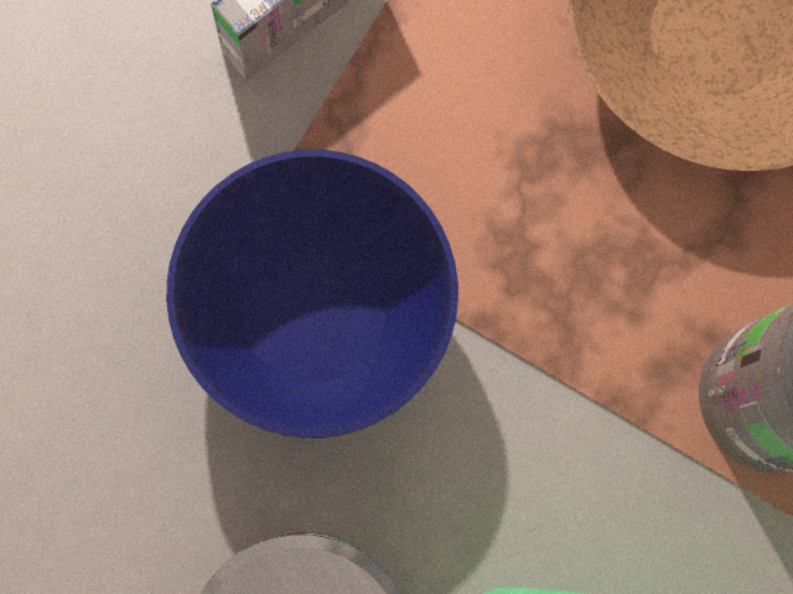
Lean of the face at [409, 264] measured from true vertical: 36 degrees
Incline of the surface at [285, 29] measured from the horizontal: 90 degrees
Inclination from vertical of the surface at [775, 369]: 0 degrees
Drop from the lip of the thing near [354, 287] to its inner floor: 50 millimetres
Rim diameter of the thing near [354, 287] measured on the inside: 101 millimetres
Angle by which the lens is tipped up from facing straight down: 10 degrees
